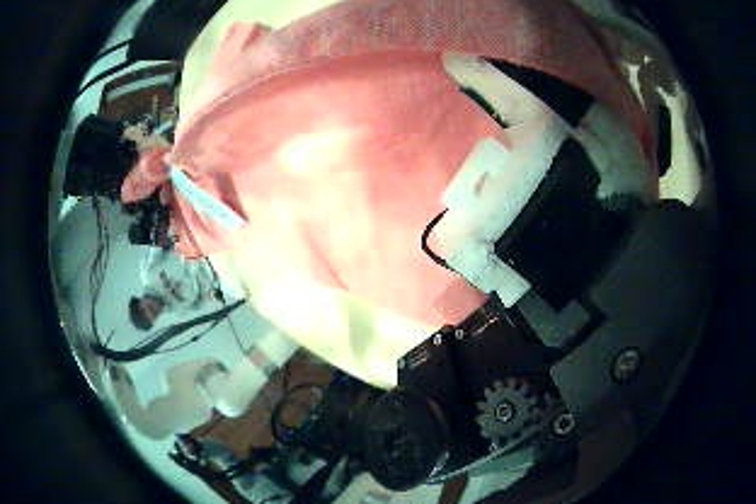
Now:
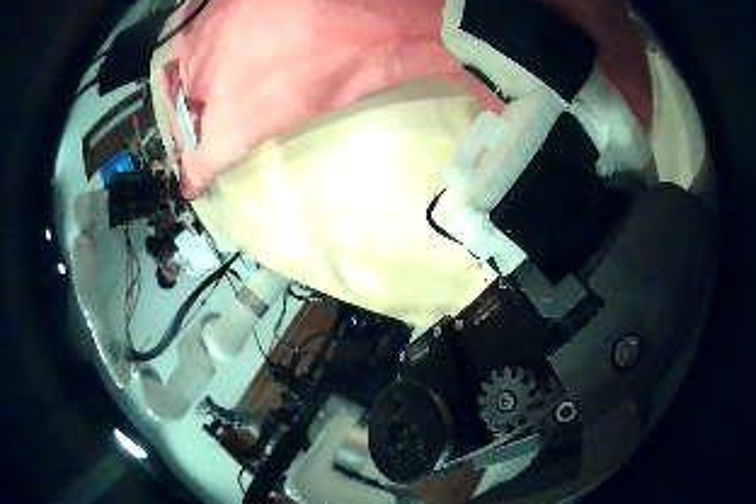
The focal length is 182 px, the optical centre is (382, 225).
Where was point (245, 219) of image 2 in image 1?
[283, 298]
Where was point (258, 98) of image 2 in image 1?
[380, 246]
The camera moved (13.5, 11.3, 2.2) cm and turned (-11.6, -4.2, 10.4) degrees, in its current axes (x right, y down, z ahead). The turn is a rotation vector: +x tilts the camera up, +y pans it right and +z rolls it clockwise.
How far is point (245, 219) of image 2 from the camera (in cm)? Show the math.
Match in image 1: (283, 298)
Lens distortion: too large to triangulate
Depth by eye ≈ 31.4 cm
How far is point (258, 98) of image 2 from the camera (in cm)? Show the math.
Match in image 1: (380, 246)
Lens distortion: too large to triangulate
Depth by eye ≈ 13.6 cm
